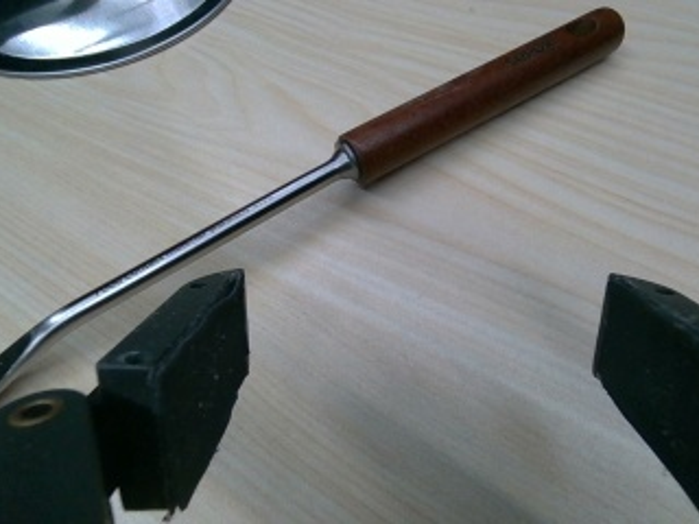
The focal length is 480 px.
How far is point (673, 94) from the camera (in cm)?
18.0
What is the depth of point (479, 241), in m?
0.151
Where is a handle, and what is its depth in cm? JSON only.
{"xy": [429, 121], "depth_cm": 15.8}
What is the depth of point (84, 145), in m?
0.180
